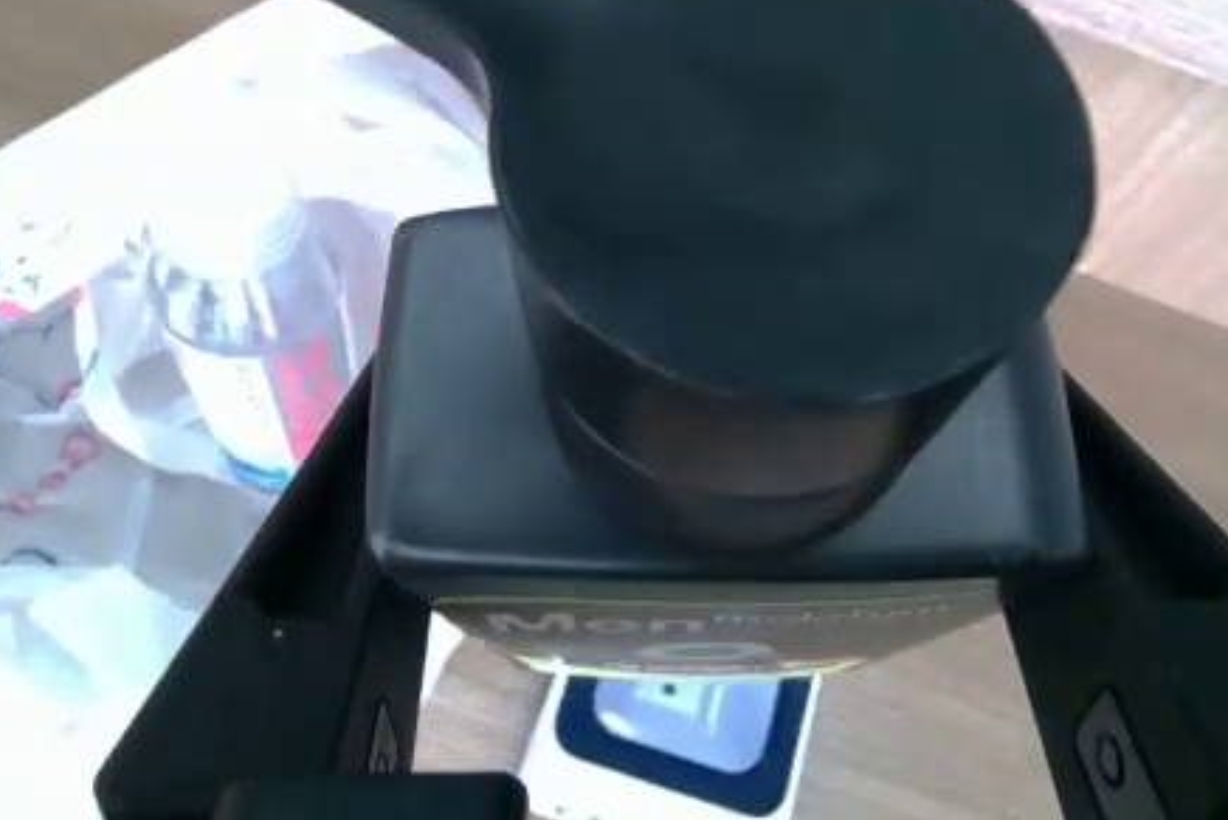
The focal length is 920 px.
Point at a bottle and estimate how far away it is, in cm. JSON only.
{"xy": [246, 294], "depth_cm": 25.3}
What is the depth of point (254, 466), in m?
0.331
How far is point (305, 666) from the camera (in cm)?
7.6
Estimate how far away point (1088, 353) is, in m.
0.473
